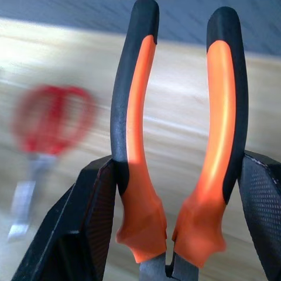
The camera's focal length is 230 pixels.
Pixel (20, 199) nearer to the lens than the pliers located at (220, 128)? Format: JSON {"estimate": false}
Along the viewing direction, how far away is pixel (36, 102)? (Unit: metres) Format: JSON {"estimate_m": 0.262}
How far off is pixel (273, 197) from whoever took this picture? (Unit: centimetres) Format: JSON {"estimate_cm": 6.7}
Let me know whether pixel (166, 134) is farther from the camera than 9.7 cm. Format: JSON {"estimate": true}
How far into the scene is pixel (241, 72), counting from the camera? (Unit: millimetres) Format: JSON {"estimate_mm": 88}
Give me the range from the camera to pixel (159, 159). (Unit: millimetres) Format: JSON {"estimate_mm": 207}
